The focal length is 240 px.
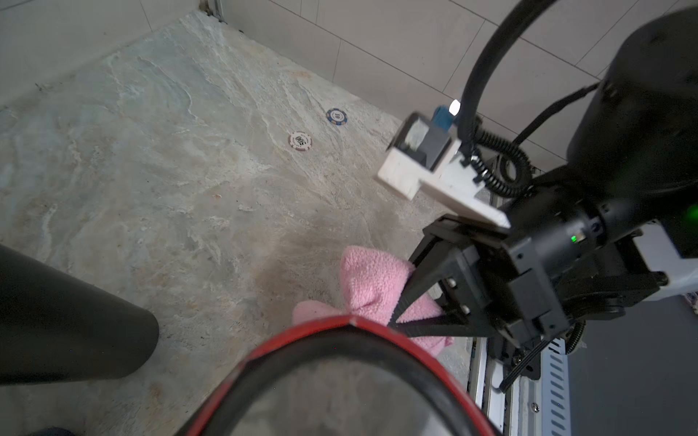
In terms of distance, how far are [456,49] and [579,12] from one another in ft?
0.499

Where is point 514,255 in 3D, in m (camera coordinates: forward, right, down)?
(0.131, 0.095, 0.014)

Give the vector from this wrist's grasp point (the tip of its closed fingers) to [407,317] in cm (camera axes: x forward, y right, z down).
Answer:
(8.0, 4.9, 1.0)

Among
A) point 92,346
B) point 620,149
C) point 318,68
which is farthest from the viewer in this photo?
point 318,68

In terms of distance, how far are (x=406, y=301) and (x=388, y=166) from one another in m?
0.086

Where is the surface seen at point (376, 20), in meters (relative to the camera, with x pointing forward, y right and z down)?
(0.436, 0.067, -0.348)

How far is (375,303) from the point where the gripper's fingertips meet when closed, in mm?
73

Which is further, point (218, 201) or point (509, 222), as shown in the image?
point (218, 201)

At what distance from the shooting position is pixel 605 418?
0.319 metres

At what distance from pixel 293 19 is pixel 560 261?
58.7cm

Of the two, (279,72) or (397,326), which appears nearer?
(397,326)

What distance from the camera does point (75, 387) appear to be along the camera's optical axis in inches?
8.81

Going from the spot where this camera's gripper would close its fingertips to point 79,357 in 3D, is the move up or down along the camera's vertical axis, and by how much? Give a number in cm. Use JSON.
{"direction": "down", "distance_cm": 3.1}

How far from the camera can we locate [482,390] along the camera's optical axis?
0.301 meters

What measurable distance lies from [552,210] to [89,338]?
315 millimetres

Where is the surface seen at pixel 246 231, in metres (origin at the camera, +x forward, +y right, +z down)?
(0.324, -0.123, 0.005)

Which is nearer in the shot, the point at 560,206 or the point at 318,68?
the point at 560,206

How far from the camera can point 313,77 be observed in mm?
496

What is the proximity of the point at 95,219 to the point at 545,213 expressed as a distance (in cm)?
44.1

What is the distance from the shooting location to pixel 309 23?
48.6 centimetres

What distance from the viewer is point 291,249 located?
328mm

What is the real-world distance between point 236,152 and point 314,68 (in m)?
0.301

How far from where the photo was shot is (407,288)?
168mm

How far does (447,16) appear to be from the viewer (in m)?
0.392

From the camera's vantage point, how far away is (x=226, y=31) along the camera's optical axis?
1.626 ft

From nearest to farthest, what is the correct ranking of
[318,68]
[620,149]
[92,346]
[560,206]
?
[620,149] < [560,206] < [92,346] < [318,68]

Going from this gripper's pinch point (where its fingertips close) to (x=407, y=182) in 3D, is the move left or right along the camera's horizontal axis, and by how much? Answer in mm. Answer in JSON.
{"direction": "right", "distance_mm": 40}
